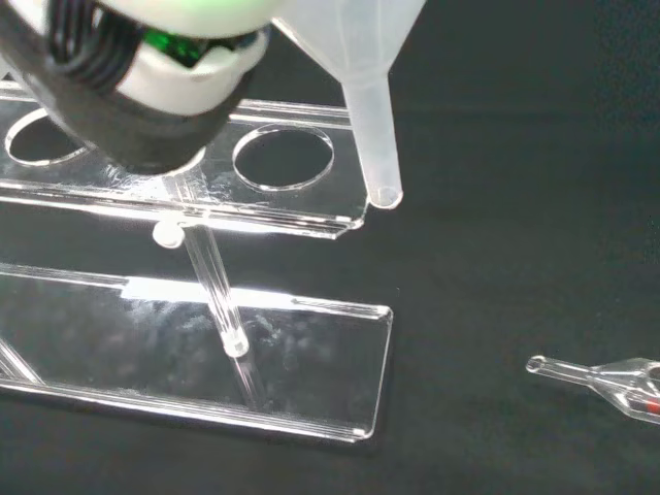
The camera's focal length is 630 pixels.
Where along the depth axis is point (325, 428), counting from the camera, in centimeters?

Estimated at 39 cm.

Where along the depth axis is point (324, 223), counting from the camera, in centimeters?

Estimated at 26 cm.

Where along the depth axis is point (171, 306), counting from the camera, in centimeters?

Estimated at 46 cm.

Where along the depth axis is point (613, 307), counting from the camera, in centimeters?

Estimated at 43 cm.

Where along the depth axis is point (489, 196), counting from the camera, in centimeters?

Estimated at 51 cm.

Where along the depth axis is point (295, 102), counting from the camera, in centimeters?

Estimated at 61 cm.

